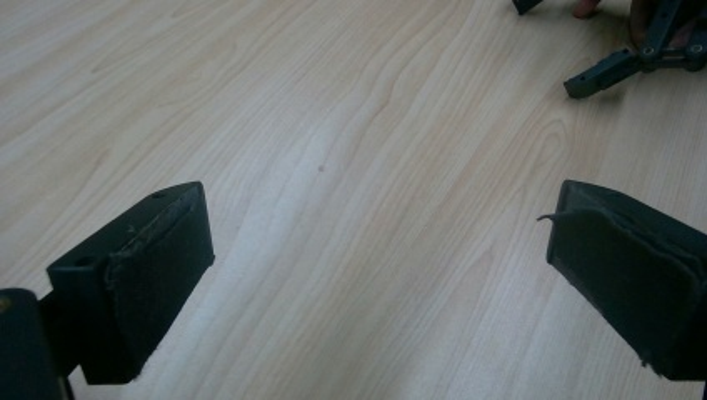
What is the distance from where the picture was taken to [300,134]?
242 millimetres

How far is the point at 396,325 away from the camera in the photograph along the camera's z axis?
0.19 metres

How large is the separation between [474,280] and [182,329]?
0.517 ft

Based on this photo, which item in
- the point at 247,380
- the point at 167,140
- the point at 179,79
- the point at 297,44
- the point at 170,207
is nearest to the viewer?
the point at 170,207

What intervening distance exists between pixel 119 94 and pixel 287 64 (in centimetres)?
11.9

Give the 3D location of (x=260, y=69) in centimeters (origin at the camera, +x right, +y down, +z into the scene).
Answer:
(-6.8, -9.7, 26.7)

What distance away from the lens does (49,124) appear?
0.778ft

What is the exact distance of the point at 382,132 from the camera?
24.6 centimetres

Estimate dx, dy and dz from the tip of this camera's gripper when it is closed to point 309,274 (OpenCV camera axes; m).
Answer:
(-0.034, 0.039, 0.088)

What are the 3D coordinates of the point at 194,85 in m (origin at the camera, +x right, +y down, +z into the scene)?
(-0.114, -0.082, 0.257)

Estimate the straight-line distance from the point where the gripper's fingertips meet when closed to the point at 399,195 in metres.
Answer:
0.11

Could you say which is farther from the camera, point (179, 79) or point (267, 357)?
point (179, 79)

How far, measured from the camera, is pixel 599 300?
0.08 meters

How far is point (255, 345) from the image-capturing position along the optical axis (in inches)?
7.18

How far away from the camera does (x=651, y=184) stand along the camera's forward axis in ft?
0.78

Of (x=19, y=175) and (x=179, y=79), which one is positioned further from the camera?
(x=179, y=79)

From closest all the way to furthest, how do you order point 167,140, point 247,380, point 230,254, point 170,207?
point 170,207 → point 247,380 → point 230,254 → point 167,140

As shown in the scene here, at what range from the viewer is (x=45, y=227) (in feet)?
0.67

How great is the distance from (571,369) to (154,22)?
0.37 m

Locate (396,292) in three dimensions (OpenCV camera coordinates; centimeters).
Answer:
(2.3, 5.0, 19.8)

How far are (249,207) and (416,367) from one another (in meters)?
0.13

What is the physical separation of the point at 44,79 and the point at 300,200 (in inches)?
8.22

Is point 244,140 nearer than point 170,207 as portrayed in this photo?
No

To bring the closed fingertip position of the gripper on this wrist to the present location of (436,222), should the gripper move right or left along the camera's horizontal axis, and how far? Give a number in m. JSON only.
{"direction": "right", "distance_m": 0.040}

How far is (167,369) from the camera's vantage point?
176 millimetres

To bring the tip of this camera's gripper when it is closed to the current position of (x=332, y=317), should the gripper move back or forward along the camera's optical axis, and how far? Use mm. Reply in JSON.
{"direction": "forward", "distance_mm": 79}

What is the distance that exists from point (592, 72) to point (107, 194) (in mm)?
320
